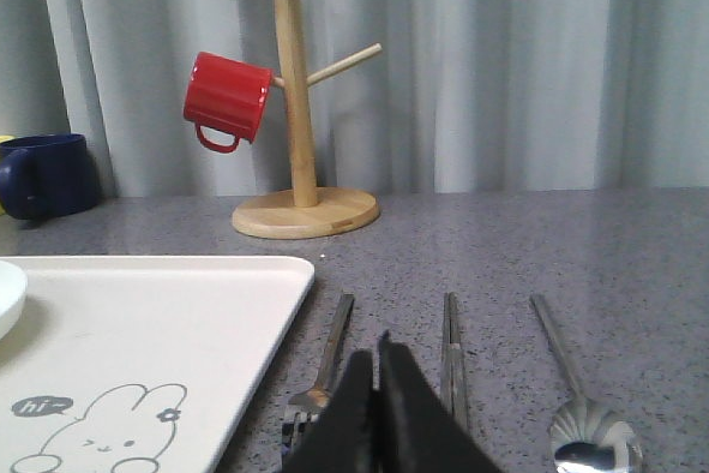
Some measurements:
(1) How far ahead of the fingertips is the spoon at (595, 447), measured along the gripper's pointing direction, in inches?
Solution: 4.1 inches
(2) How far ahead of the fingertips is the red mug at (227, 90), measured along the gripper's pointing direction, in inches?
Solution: 16.9 inches
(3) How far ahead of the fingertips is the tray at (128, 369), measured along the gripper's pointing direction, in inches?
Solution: 7.5 inches
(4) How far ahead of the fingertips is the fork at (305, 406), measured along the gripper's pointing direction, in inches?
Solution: 4.8 inches
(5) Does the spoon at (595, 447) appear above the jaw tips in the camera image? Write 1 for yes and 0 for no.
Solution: 0
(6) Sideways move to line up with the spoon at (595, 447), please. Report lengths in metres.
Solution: right 0.091 metres
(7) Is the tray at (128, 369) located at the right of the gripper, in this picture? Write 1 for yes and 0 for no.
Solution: 0
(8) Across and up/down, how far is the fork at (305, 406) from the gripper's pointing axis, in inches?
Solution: left 1.3 inches, down 3.8 inches
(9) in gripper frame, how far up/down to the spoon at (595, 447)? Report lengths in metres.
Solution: down 0.102 metres
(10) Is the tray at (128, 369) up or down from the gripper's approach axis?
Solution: down
